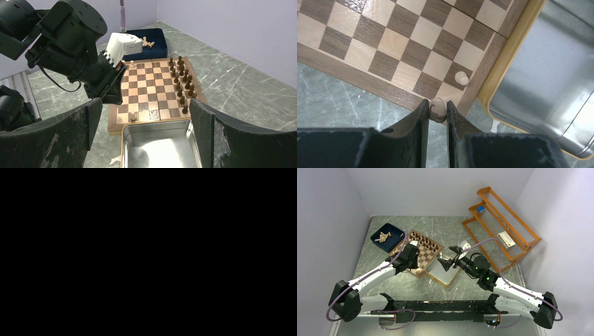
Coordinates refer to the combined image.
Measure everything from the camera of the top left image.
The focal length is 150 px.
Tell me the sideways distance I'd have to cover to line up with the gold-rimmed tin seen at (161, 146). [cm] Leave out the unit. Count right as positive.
3.1
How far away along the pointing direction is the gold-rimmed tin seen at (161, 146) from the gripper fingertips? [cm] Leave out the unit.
4.4
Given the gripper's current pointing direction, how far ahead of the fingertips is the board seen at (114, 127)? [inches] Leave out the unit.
3.5
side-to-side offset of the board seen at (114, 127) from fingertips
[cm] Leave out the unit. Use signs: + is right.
-9.5
